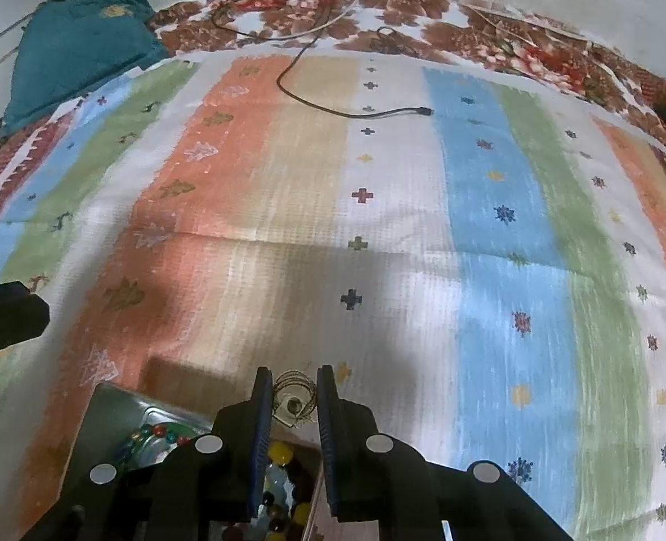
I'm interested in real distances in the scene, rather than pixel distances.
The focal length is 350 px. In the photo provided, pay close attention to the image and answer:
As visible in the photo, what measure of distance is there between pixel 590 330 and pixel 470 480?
27.6cm

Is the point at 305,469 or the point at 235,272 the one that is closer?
the point at 305,469

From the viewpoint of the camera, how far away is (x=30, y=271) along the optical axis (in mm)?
280

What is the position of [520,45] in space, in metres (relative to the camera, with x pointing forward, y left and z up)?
(0.561, -0.424, 0.500)

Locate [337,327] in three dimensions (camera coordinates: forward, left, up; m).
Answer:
(0.252, -0.004, -0.042)

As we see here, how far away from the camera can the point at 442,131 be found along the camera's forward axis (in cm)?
39.0

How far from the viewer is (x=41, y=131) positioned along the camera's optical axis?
1.467 feet

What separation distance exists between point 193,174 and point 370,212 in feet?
0.641

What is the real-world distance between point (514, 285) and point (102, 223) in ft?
1.337

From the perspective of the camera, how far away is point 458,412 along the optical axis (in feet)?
0.703

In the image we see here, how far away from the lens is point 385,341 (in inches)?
9.66

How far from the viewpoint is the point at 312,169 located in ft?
1.138

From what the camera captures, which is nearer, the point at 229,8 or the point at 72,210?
the point at 72,210

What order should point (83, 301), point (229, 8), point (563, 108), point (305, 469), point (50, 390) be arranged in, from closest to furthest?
point (305, 469), point (50, 390), point (83, 301), point (563, 108), point (229, 8)

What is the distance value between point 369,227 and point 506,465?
22.3cm

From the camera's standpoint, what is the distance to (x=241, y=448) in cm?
7.5

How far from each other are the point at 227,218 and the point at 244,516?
28.2 cm

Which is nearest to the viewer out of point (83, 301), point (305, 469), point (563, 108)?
point (305, 469)

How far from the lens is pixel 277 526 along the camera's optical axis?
0.163 meters

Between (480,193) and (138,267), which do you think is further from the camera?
(480,193)

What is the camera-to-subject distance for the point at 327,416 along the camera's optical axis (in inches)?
3.56

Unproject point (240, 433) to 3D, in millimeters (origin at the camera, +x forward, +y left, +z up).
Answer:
(81, 24, -42)

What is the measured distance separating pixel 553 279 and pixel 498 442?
15.7 cm
